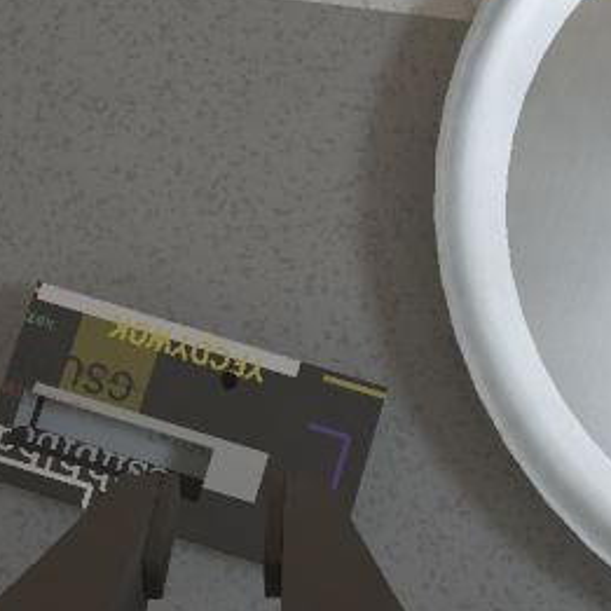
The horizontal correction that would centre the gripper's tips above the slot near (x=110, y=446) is 3 centimetres.
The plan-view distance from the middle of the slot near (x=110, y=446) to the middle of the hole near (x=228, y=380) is 3 centimetres.
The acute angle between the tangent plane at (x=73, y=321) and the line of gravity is 90°.
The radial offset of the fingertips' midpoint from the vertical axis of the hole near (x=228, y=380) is 2 centimetres.
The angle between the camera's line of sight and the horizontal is 84°.
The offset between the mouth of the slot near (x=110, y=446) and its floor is 1 centimetre.
